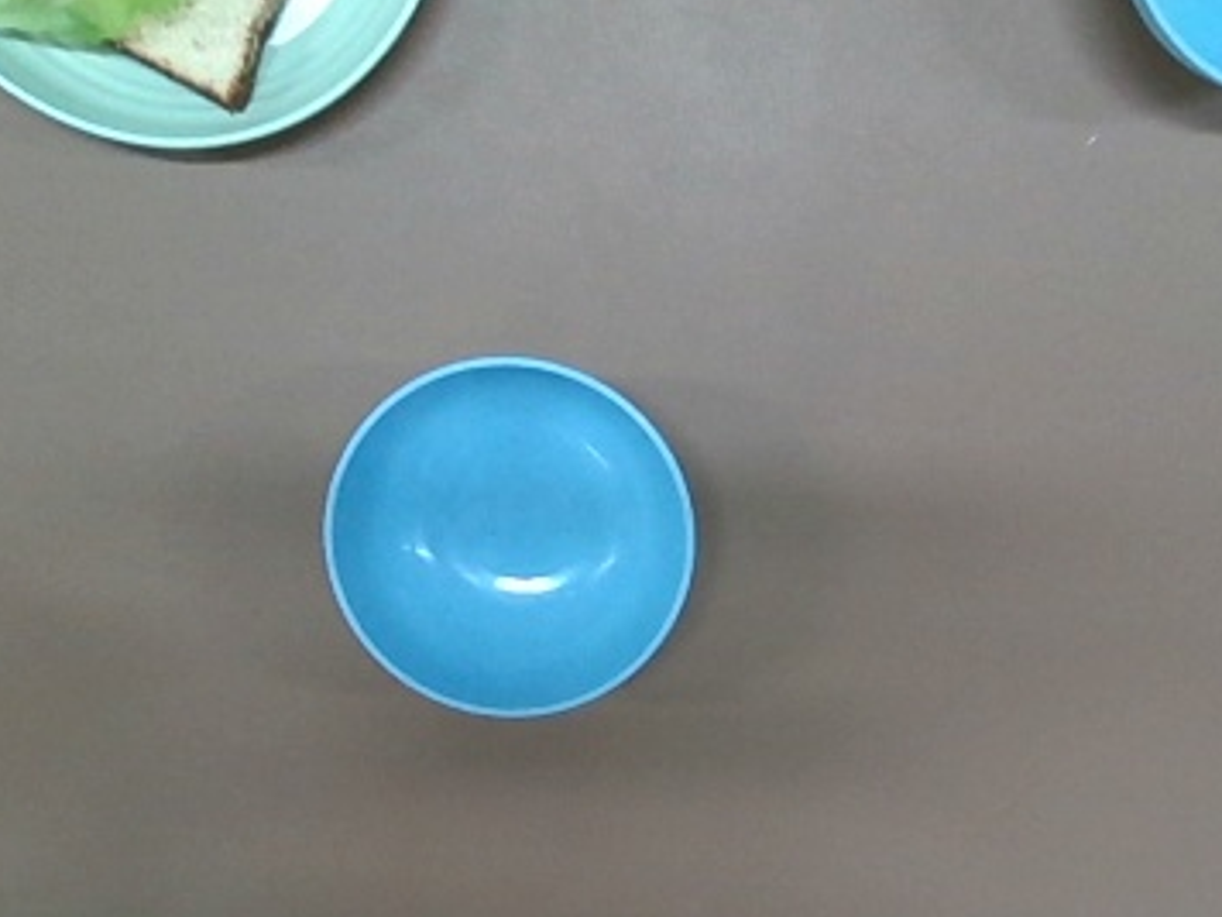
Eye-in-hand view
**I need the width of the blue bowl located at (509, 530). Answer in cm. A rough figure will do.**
About 14 centimetres

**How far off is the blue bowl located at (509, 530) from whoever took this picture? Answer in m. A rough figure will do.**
About 0.53 metres

